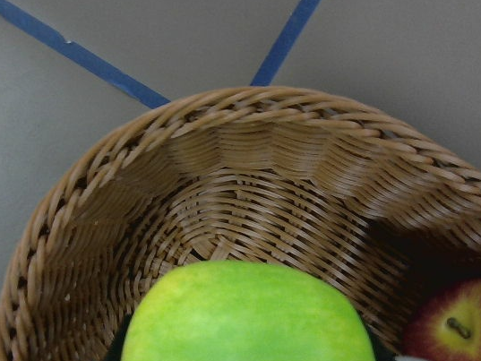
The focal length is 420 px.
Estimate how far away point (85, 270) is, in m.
0.22
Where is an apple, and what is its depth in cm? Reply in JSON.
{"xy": [219, 328], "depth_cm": 13.9}
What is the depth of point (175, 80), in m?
0.24
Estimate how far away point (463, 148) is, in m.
0.25
